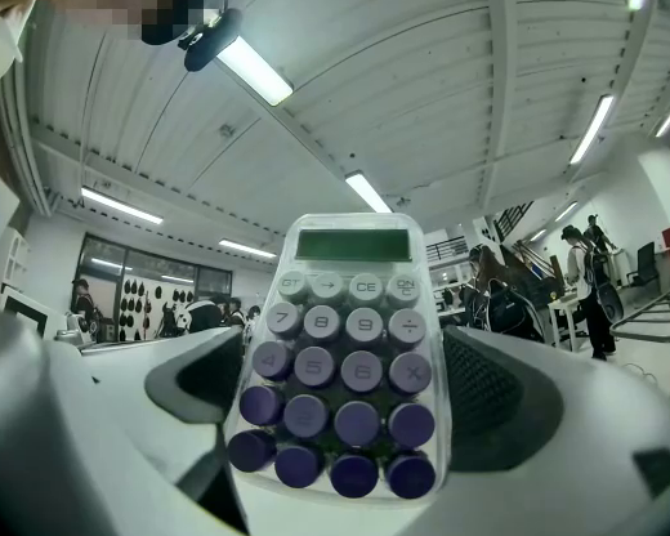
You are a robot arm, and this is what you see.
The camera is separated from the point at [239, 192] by 2.4 m.
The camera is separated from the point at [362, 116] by 1.5 m.
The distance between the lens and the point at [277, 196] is 2.6 m.
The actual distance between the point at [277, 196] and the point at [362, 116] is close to 1.6 m.
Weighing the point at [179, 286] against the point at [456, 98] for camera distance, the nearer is the point at [456, 98].
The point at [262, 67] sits 0.7 m from the camera.
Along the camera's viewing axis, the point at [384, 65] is 1.0 m out.
